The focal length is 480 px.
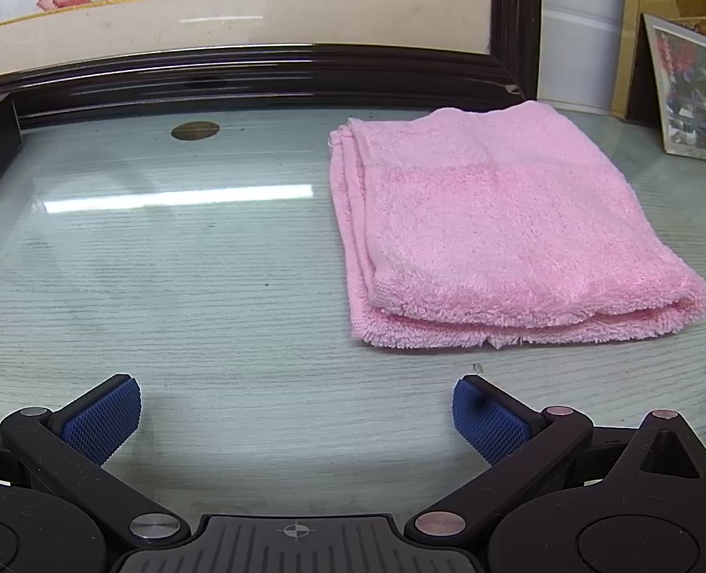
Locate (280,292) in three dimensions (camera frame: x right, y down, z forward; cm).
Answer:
(-3.1, 0.3, 20.3)

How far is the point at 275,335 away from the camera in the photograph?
7.28 inches

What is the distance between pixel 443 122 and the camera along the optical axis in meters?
0.273

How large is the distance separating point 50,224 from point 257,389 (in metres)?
0.161

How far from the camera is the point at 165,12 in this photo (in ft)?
1.003

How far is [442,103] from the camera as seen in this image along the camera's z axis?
0.368 meters

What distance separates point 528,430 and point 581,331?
9.6cm

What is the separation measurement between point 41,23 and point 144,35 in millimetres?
93

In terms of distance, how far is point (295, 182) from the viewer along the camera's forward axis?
0.895 ft

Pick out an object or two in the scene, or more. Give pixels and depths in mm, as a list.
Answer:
- pink towel [495,226]: 201 mm

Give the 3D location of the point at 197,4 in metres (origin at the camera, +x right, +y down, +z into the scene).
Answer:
(-0.113, -0.214, 0.307)

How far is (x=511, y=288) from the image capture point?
17.0 centimetres

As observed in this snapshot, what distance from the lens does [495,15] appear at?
0.337m

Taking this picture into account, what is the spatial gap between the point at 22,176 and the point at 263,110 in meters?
0.189

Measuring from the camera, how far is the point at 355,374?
0.174 metres

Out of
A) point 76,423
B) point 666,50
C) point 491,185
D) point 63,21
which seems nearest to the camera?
point 76,423

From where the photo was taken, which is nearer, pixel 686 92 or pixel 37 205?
pixel 37 205

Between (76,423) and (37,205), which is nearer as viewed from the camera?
(76,423)
